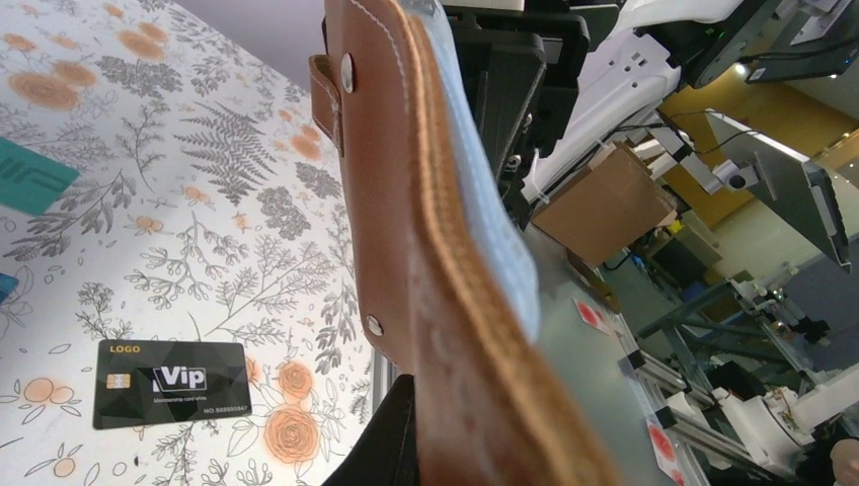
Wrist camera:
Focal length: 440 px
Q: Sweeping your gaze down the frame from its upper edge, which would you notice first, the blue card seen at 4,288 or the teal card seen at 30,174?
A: The teal card.
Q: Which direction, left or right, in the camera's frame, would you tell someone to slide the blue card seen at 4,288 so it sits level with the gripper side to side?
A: Right.
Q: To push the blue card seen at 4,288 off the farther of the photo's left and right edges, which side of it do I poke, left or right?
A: Left.
